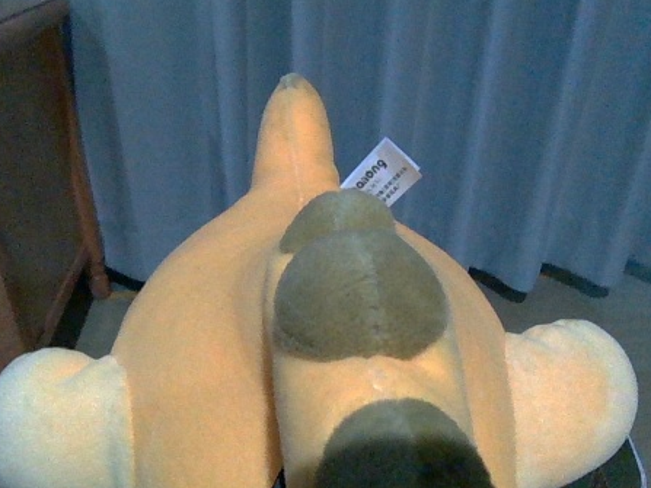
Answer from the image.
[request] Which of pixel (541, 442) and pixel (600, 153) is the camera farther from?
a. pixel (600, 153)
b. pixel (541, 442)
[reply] a.
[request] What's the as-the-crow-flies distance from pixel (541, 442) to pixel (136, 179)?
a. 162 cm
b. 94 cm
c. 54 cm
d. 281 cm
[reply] b.
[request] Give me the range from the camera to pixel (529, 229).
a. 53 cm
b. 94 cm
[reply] b.
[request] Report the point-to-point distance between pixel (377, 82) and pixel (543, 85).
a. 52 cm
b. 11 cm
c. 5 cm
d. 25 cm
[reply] d.
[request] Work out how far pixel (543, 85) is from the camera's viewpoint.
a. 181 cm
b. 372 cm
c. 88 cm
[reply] c.
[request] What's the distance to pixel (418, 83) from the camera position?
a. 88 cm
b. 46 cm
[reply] a.
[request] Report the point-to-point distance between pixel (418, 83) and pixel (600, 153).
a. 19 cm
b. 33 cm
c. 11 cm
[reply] b.
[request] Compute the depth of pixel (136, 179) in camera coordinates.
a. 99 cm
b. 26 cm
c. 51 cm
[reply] a.
